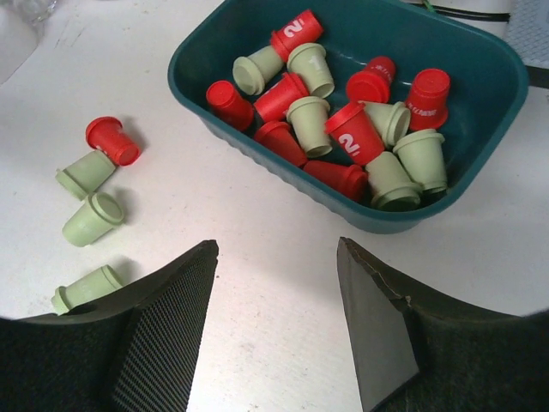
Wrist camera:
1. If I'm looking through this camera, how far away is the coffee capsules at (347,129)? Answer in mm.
The camera is 243 mm from the coffee capsules at (347,129).
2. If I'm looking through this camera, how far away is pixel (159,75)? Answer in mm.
The camera is 364 mm from pixel (159,75).
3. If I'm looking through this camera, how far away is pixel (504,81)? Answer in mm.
The camera is 229 mm from pixel (504,81).
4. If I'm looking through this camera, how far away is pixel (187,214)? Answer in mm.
The camera is 292 mm from pixel (187,214).
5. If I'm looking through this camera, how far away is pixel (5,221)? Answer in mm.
The camera is 326 mm from pixel (5,221).
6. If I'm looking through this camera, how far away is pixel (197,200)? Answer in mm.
The camera is 296 mm from pixel (197,200).
